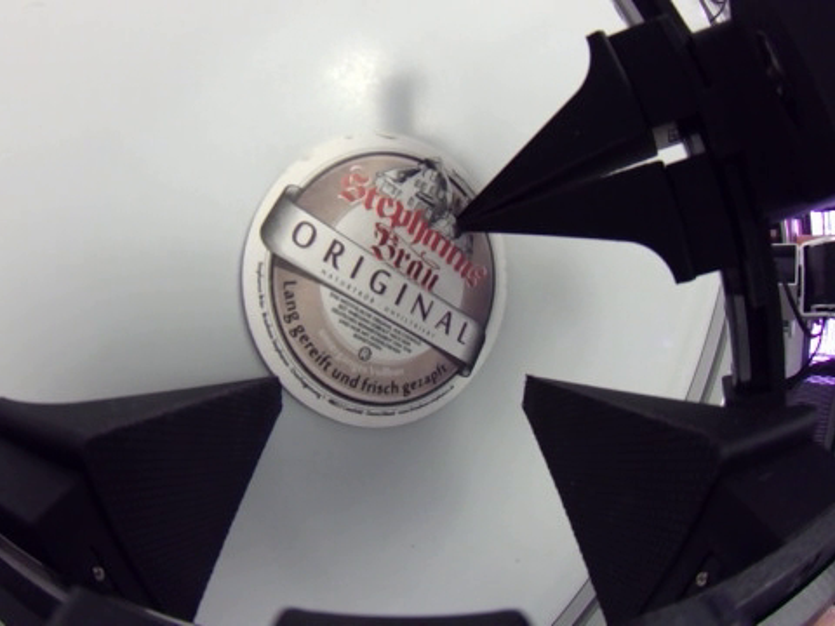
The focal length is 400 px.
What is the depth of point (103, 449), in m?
0.04
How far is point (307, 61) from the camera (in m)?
0.12
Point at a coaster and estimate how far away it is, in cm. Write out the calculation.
Pixel: (367, 286)
Edge pixels: (354, 138), (383, 425)
Size in pixels = √((383 − 354)² + (425 − 138)²) = 288 px
Actual size ≈ 9.8 cm
Depth = focal length × actual size / size in pixels = 400 × 9.8 / 288 = 13.6 cm
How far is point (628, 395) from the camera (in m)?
0.07
